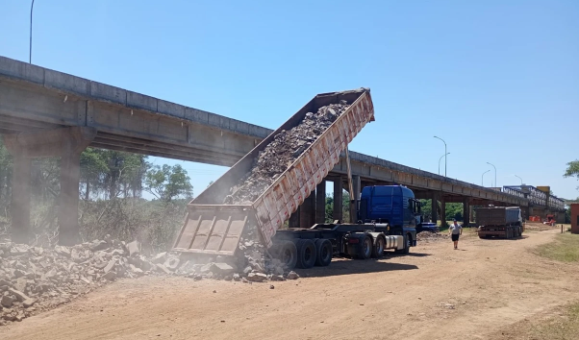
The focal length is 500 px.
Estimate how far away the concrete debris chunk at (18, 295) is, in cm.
904.7
